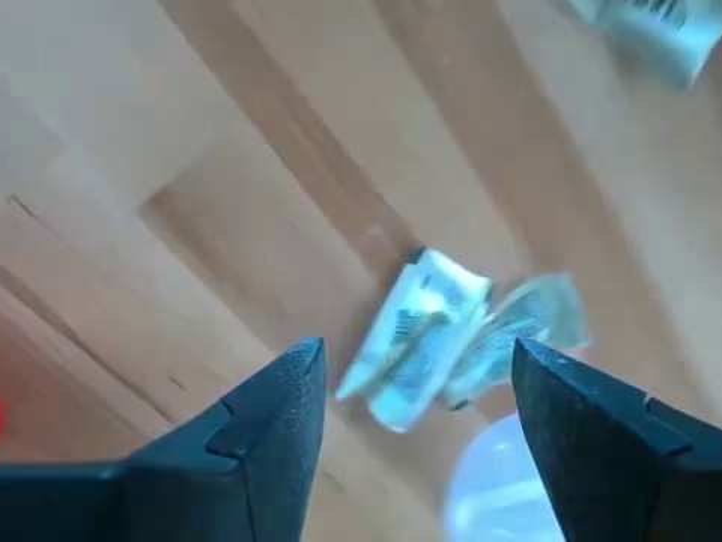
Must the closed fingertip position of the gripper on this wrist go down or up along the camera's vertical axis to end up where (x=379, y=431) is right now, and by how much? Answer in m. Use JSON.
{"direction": "down", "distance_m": 0.042}

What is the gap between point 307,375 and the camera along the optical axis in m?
0.087

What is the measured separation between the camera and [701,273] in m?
0.170

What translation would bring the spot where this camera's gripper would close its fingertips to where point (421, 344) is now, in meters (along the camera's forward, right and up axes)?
(0.058, 0.006, -0.006)

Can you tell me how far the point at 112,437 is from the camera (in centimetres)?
17.6

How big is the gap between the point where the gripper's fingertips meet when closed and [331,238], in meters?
0.057

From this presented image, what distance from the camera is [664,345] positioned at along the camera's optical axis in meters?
0.183

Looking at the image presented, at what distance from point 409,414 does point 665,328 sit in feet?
0.333

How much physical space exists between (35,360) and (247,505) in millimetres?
134

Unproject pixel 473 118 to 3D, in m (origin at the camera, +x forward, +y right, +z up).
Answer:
(0.140, 0.032, 0.044)

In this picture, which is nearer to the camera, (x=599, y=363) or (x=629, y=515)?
(x=629, y=515)

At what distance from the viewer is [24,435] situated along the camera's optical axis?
17.2 cm

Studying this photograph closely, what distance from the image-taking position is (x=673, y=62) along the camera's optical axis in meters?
0.133

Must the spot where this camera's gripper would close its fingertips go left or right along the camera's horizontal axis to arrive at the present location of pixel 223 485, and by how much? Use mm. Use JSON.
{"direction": "left", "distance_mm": 30}

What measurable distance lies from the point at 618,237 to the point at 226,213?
0.417ft

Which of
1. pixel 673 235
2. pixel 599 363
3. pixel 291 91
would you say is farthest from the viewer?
pixel 599 363

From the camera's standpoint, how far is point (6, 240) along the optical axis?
0.470ft

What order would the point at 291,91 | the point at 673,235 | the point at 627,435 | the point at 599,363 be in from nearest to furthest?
the point at 627,435 → the point at 291,91 → the point at 673,235 → the point at 599,363

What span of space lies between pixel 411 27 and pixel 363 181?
0.141 ft

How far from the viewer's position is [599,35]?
0.133 metres

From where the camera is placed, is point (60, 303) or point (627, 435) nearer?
point (627, 435)

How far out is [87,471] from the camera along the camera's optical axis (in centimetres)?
3.6

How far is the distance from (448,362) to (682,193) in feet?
0.313

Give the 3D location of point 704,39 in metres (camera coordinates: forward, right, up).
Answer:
(0.129, 0.094, 0.063)

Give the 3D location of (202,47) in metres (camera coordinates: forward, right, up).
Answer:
(0.127, -0.041, 0.057)

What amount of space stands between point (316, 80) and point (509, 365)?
118 mm

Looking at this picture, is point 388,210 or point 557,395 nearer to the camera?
point 557,395
